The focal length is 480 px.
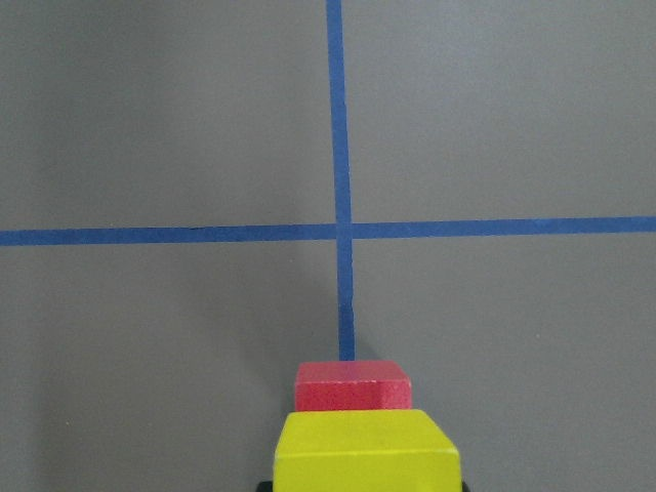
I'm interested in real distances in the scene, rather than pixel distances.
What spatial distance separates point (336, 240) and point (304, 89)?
9.9cm

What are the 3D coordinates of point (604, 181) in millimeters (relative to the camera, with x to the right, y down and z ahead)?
(177, -42, 305)

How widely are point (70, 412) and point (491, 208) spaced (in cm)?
29.5

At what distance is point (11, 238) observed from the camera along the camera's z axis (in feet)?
0.989

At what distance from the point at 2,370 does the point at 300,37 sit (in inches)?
11.18

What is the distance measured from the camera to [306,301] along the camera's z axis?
0.300 meters

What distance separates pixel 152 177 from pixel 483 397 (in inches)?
9.88

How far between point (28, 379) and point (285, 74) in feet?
0.829

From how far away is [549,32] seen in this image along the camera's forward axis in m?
0.310

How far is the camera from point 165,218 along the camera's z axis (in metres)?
0.302

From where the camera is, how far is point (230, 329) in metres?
0.299

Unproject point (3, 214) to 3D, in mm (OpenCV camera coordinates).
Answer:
(-207, -21, 302)

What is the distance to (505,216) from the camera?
0.304 metres

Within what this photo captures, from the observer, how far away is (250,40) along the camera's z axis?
1.012 ft

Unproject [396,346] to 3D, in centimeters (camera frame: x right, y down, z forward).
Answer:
(4.3, 6.2, 29.9)

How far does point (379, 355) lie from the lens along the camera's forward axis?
0.981 ft

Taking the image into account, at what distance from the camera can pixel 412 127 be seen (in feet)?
1.004

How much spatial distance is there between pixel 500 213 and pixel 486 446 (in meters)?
0.146
